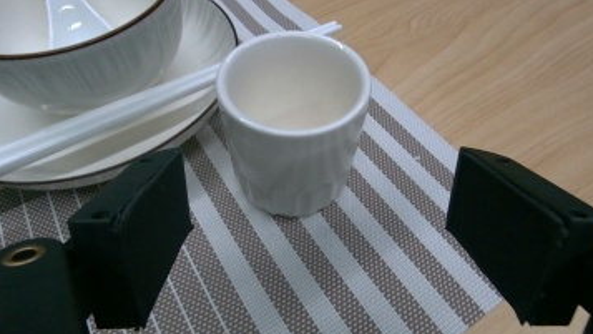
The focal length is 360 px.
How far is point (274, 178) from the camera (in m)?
0.15
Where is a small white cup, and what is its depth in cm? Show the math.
Pixel: (293, 77)
Edge pixels: (293, 32), (293, 215)
Size in pixels = 215 − 32 = 183 px
True size ≈ 8.6 cm
Distance = focal length × true size / size in pixels = 360 × 8.6 / 183 = 16.9 cm
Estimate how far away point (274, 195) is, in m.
0.17
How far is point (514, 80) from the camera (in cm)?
25.2
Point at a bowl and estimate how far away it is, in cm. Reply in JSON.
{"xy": [65, 80], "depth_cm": 15.9}
